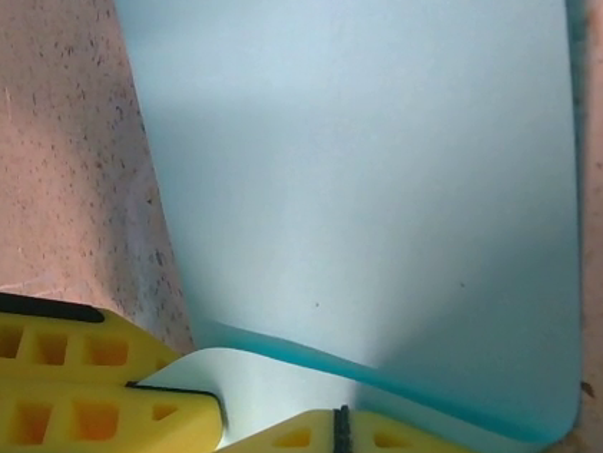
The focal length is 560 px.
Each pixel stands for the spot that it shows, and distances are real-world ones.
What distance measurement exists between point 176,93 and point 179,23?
0.63 inches

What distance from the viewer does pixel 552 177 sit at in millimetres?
62

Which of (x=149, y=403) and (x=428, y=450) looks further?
(x=149, y=403)

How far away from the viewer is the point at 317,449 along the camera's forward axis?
74 millimetres

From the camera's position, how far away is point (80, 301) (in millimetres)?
241

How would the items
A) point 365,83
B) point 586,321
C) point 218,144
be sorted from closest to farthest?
point 586,321
point 365,83
point 218,144

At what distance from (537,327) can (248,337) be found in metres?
0.072

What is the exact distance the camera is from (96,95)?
18.6 centimetres

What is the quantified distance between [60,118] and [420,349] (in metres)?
0.190

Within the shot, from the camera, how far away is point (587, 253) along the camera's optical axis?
61mm

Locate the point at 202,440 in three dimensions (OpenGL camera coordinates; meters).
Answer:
(-0.023, -0.050, -0.132)

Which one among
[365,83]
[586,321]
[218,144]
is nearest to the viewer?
[586,321]

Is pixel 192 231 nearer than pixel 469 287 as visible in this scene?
No

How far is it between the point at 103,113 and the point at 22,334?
0.253 ft

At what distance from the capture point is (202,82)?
11.9cm

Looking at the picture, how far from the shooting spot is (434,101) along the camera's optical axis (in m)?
0.073

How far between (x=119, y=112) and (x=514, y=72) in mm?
135

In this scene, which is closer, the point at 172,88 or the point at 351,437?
the point at 351,437

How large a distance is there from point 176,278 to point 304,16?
0.087 m

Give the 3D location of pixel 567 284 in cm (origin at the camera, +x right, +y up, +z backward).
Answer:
(3.1, -0.7, -6.3)

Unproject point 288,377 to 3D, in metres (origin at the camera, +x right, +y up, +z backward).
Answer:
(-0.003, -0.030, -0.113)

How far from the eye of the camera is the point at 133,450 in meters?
0.117

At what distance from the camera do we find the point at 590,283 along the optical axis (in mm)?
61
